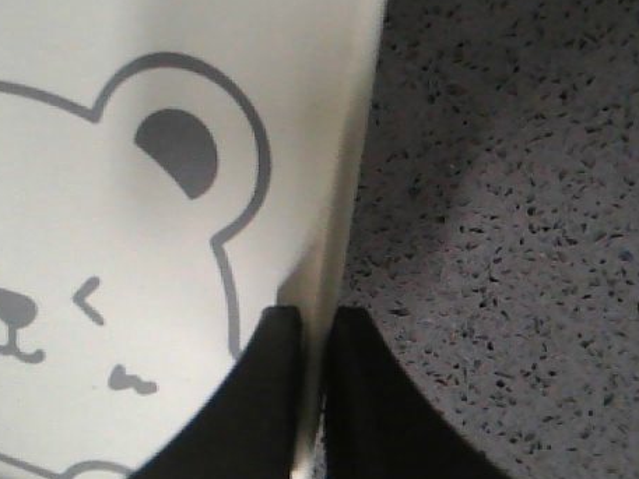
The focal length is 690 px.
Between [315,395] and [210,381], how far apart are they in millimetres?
36

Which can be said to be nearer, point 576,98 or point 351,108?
point 351,108

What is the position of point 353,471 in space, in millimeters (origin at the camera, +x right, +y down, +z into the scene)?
(4, 25, 78)

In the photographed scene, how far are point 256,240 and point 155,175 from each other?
23mm

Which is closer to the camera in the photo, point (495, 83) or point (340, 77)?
point (340, 77)

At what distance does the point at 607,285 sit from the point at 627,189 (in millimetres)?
24

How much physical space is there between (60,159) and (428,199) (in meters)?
0.09

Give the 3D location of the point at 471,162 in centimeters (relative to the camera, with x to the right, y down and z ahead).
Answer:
(3.8, -1.9, 17.3)

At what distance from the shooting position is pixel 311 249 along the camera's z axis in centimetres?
13.1

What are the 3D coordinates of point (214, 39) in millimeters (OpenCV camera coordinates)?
(-18, -35, 118)

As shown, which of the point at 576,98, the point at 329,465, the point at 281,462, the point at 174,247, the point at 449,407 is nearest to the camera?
the point at 281,462

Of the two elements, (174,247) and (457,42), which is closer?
(174,247)

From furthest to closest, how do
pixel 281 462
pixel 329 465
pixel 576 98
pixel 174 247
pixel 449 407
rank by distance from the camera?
pixel 449 407, pixel 576 98, pixel 174 247, pixel 329 465, pixel 281 462

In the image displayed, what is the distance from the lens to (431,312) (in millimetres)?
185

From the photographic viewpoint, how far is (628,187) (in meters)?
0.17

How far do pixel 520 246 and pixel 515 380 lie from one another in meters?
0.04

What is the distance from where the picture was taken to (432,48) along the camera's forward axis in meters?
0.17

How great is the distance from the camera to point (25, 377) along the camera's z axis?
6.15 inches

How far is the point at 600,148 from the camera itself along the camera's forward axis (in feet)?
0.54

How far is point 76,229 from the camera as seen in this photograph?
0.14 metres

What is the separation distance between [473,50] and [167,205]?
85 millimetres

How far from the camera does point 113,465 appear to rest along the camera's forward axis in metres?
0.16

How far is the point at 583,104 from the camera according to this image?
16.4 centimetres
